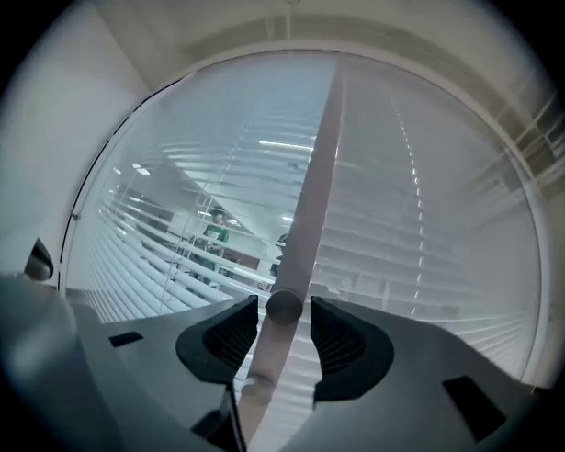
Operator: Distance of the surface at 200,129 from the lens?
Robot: 9.4 inches
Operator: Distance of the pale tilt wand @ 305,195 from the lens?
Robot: 5.9 inches
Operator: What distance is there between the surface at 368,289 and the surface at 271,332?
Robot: 4.0 inches
